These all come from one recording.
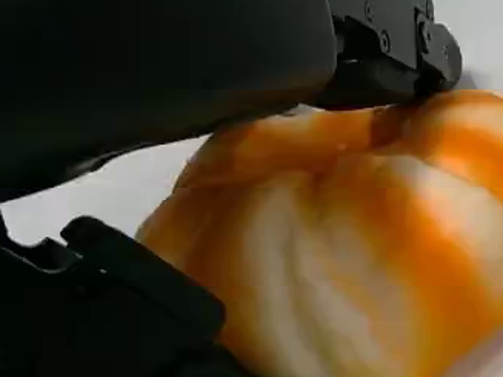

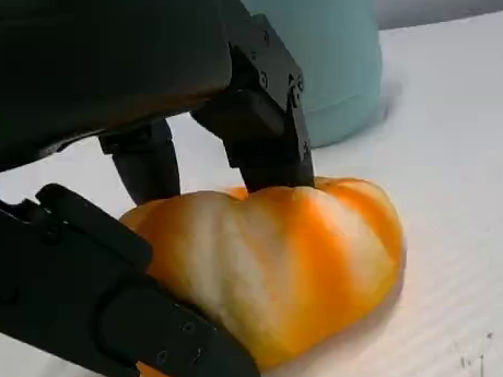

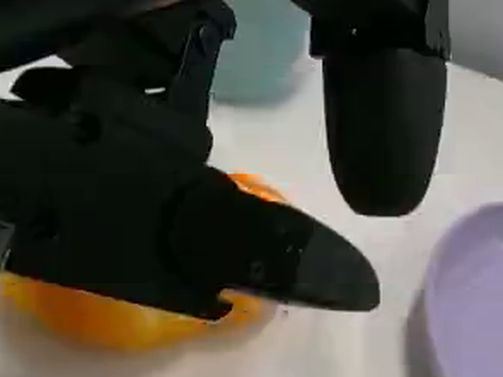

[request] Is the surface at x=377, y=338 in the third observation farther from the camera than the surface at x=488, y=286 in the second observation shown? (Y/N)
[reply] Y
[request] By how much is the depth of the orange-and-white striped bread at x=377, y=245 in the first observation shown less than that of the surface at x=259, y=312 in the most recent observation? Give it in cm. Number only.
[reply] 13.1
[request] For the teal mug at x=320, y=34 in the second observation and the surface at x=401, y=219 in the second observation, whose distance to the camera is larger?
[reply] teal mug at x=320, y=34 in the second observation
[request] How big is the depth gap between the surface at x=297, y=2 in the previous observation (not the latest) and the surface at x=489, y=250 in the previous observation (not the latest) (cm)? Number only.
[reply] 4.3
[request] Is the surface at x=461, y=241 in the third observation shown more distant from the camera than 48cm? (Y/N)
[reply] N
